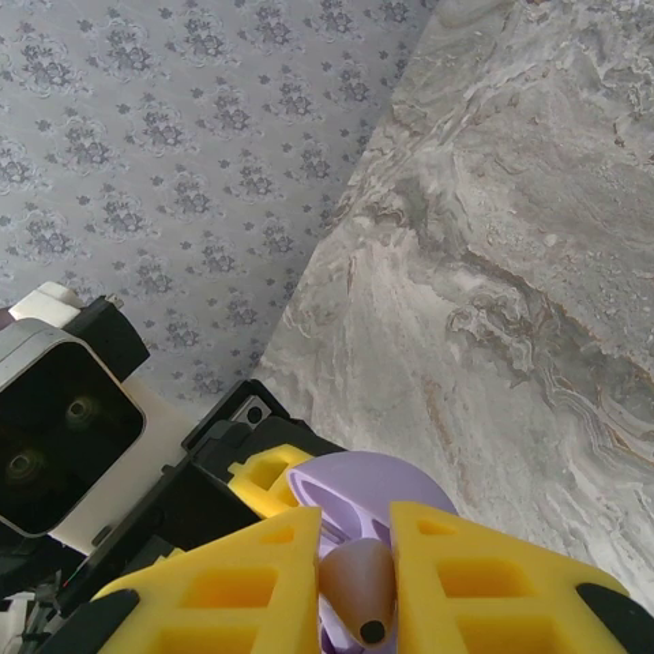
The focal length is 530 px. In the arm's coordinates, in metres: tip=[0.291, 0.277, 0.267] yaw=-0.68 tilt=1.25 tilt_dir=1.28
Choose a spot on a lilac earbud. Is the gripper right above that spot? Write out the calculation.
Lilac earbud: pixel (360, 589)
Going straight down, the gripper lands at: (356, 529)
Error right in the picture ≈ 0.003 m
Error up in the picture ≈ -0.010 m
Picture right, in the arm's axes = (cos(yaw), sin(yaw)) = (cos(-0.68), sin(-0.68)) = (0.778, -0.629)
Picture up, in the arm's axes = (-sin(yaw), cos(yaw)) = (0.629, 0.778)
Move = error right × picture right + error up × picture up = 0.003 × (0.778, -0.629) + (-0.010) × (0.629, 0.778) = (-0.004, -0.010) m
New position = tip + move = (0.291, 0.277) + (-0.004, -0.010) = (0.287, 0.267) m
Distance to move = √((-0.004)² + (-0.010)²) = 0.011 m
Lined up (within 0.02 m)? 0.011 < 0.02, so yes
